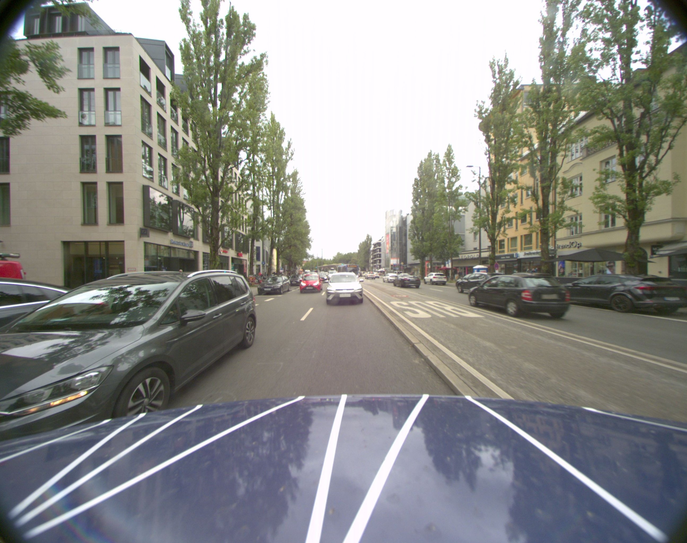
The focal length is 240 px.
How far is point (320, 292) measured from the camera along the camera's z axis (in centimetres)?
1894

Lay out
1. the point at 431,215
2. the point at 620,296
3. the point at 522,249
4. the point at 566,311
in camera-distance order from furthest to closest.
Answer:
the point at 431,215
the point at 522,249
the point at 620,296
the point at 566,311

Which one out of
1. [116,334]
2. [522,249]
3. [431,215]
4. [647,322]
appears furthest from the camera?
[431,215]

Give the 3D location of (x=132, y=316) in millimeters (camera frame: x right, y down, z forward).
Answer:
(-3270, 649, 3721)

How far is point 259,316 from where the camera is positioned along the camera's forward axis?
9595mm

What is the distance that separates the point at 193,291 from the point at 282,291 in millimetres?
15125

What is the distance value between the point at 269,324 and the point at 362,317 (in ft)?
10.7

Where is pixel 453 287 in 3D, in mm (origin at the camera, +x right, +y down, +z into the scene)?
(11982, 1460, 26526)

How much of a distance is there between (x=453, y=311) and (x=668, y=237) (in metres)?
19.1

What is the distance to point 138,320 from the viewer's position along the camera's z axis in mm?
3741

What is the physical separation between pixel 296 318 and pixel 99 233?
1892 cm

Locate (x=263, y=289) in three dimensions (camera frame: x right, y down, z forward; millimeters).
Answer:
(-6003, 1126, 17711)

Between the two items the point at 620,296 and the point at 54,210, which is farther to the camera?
the point at 54,210

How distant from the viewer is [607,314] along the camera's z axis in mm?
9652

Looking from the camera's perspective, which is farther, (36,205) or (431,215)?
(431,215)

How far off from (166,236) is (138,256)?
3891 millimetres

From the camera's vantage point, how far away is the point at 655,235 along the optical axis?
16.7 meters

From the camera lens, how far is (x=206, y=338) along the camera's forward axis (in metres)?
3.50

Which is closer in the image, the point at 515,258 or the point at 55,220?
the point at 55,220

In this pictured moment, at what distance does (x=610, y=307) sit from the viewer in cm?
981

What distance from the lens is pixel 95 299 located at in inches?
125

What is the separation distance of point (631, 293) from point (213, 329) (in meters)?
13.9

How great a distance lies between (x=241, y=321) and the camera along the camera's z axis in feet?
15.3
